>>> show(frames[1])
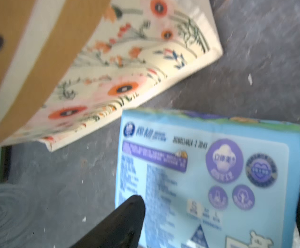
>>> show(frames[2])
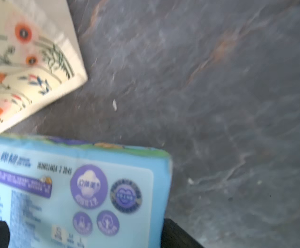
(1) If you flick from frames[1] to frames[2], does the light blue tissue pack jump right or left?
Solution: Left.
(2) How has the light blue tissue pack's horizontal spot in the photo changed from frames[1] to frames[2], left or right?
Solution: Left.
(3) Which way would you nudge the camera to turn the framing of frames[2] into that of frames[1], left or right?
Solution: Left.
